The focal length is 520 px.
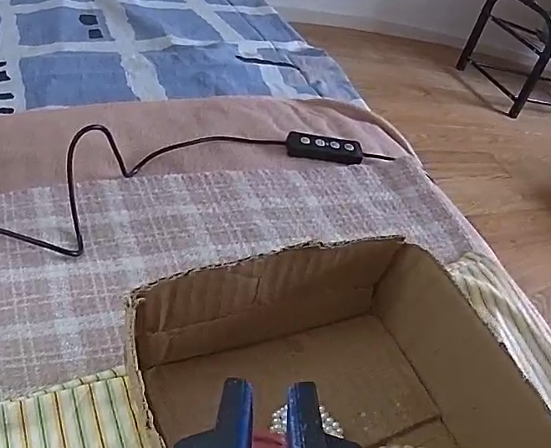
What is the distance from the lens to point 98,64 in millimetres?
513

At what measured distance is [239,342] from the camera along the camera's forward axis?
0.27 meters

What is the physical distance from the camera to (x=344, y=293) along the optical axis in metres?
0.29

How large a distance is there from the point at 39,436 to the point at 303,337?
15.4cm

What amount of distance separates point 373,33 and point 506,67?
0.61 metres

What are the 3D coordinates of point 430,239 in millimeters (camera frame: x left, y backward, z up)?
(-124, -400, -11)

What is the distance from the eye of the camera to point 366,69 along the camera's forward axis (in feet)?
4.96

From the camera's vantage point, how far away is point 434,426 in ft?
0.87

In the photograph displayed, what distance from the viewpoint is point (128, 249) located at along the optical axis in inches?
12.38

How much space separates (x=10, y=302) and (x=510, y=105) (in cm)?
179.1

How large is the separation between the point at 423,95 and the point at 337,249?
135.3 cm

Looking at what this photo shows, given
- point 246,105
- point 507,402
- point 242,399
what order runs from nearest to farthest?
point 242,399
point 507,402
point 246,105

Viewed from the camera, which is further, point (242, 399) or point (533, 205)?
point (533, 205)

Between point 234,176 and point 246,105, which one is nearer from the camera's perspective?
point 234,176

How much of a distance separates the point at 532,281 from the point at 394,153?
25.21 inches

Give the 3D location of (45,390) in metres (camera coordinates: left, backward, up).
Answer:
(0.115, -0.228, -0.081)

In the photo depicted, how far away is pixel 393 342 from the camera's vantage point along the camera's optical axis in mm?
300

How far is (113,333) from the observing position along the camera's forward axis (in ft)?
0.88

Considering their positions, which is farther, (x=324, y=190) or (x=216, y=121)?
(x=216, y=121)

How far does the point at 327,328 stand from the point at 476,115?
1.41m

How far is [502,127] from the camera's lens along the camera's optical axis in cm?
149.2

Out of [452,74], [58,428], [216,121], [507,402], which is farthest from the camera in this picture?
[452,74]

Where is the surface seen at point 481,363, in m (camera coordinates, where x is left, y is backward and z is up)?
(-0.110, -0.251, -0.072)
